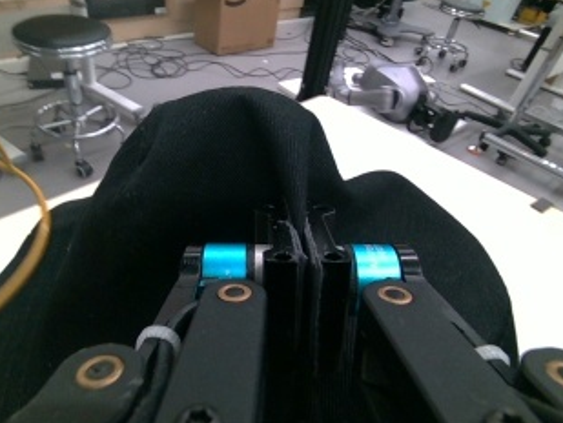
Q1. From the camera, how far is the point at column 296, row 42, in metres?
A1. 3.102 metres.

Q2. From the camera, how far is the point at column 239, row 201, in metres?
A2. 0.117 metres.

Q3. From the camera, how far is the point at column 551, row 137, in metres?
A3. 2.396 metres.

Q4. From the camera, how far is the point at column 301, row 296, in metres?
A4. 0.086 metres.

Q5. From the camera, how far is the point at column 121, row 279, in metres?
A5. 0.113 metres.

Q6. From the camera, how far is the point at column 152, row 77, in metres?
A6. 2.258 metres.

